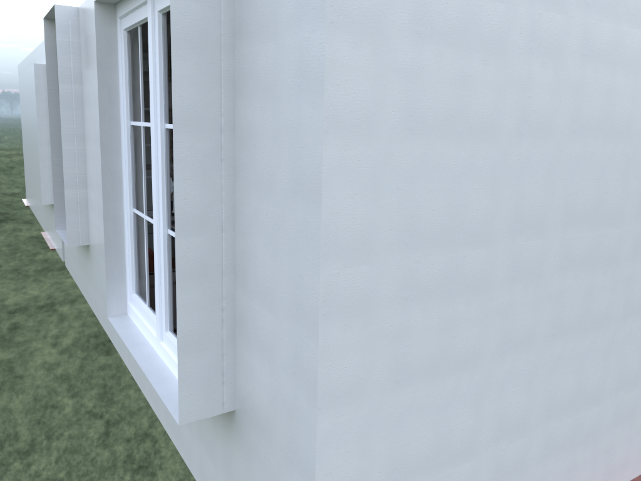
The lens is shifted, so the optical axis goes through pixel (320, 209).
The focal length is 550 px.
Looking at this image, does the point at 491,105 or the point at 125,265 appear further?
the point at 125,265

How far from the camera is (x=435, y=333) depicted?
2145 millimetres

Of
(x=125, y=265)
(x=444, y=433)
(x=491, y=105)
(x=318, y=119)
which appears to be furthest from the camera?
(x=125, y=265)

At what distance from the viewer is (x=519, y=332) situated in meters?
2.42

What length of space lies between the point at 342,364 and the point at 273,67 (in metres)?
1.08

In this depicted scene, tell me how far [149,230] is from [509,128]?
3163 millimetres

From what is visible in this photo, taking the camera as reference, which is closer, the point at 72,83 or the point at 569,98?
the point at 569,98

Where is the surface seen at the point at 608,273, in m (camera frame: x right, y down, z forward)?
(1.42, 0.31, 2.73)

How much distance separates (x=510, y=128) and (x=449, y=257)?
57 cm

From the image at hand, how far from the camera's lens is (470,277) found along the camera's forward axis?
7.22 feet

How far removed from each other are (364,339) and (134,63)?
96.9 inches

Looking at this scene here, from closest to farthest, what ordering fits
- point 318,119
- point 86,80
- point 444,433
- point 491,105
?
point 318,119
point 491,105
point 444,433
point 86,80

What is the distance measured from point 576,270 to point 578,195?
14.0 inches

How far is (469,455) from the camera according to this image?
7.76ft

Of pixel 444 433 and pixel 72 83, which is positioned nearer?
pixel 444 433

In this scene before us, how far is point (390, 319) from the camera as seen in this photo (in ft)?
6.59

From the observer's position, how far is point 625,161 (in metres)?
2.66

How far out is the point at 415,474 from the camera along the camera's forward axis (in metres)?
2.21

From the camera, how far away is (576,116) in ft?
7.90

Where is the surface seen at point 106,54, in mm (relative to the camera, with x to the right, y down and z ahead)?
(-1314, -954, 3408)

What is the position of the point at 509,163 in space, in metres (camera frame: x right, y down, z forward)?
(0.76, -0.18, 2.22)

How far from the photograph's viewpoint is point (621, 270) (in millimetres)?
2790

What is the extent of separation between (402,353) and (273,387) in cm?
52
